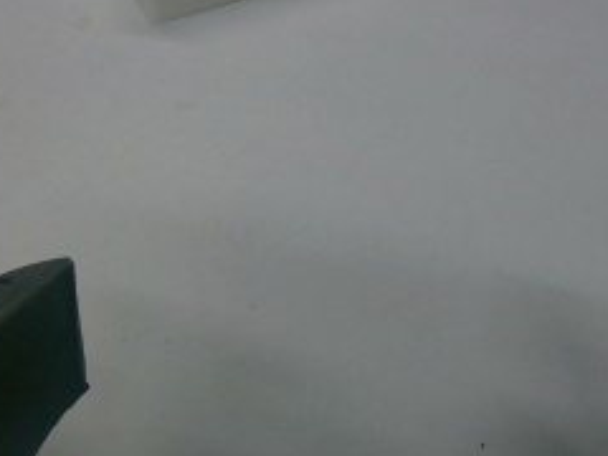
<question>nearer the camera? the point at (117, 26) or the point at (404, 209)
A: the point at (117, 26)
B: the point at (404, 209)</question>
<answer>B: the point at (404, 209)</answer>
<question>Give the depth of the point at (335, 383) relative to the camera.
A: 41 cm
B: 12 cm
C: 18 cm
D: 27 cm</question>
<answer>B: 12 cm</answer>
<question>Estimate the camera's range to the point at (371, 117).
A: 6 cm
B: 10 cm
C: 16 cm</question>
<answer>C: 16 cm</answer>
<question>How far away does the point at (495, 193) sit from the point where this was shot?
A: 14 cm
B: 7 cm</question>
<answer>A: 14 cm</answer>
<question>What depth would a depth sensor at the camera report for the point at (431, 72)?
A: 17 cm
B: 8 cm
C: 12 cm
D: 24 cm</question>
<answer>A: 17 cm</answer>
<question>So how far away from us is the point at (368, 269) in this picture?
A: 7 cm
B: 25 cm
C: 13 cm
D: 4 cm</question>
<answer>C: 13 cm</answer>
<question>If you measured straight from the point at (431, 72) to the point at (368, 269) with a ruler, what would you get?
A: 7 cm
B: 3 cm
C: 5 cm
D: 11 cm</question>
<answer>A: 7 cm</answer>
